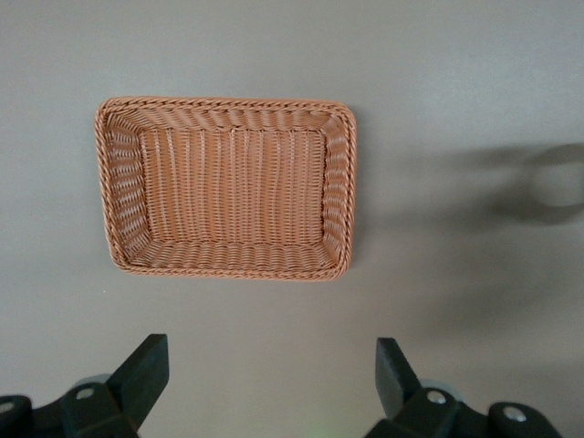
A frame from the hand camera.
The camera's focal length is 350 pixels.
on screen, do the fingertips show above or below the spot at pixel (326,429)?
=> above
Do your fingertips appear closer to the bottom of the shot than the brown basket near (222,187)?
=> yes
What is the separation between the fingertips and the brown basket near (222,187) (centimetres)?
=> 40.2
